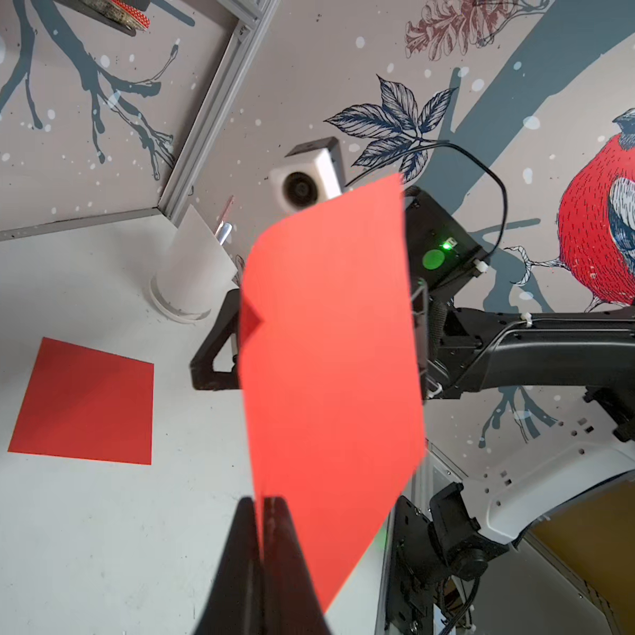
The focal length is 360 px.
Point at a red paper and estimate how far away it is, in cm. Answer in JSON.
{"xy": [87, 404], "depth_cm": 42.9}
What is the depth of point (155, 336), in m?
0.566
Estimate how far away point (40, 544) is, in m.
0.317
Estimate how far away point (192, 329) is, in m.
0.628
